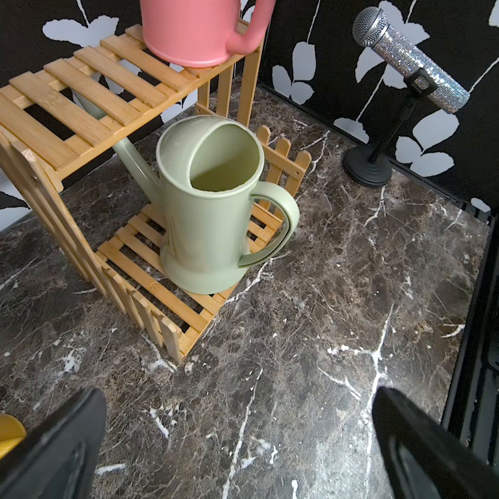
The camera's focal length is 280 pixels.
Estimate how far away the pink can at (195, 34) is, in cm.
26.4
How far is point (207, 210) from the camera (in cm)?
28.3
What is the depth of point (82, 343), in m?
0.394
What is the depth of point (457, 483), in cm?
6.1
